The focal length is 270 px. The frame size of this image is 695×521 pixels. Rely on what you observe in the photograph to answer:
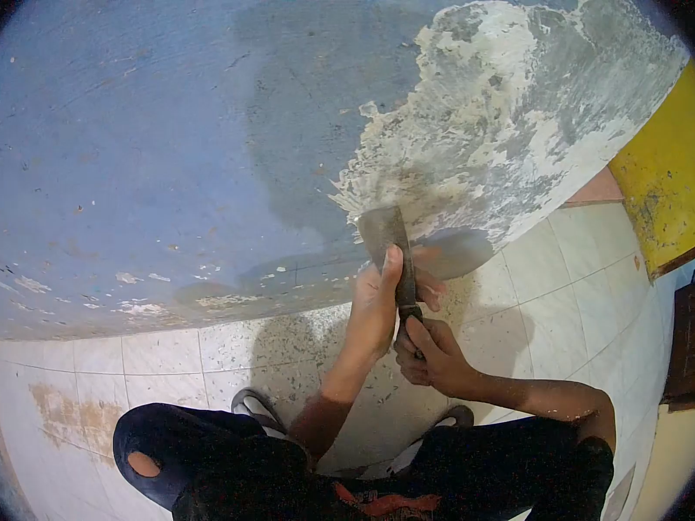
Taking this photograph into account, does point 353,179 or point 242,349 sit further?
point 242,349

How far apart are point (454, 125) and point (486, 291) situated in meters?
0.658

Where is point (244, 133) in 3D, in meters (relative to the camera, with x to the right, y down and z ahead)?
(-0.061, -0.076, 0.139)

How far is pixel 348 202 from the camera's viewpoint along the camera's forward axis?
241 millimetres

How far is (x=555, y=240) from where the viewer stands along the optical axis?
0.793 metres

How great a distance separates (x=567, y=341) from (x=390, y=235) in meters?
0.866

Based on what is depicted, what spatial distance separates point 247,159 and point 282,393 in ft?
1.900

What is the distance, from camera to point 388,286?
10.08 inches

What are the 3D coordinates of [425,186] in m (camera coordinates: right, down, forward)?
(0.074, -0.069, 0.236)

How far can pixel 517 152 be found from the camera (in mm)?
198

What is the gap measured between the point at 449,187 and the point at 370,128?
12.4 cm

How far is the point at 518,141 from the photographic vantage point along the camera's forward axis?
7.15 inches

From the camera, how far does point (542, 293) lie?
0.713 meters

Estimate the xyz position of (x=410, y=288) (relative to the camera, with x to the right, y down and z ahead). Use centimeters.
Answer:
(6.6, 2.9, 27.1)

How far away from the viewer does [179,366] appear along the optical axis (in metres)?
0.580

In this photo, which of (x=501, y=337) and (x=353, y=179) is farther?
(x=501, y=337)

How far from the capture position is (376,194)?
236 millimetres

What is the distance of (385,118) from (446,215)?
0.184 meters

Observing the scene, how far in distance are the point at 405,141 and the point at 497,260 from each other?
2.310ft

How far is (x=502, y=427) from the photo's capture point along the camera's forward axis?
0.528m
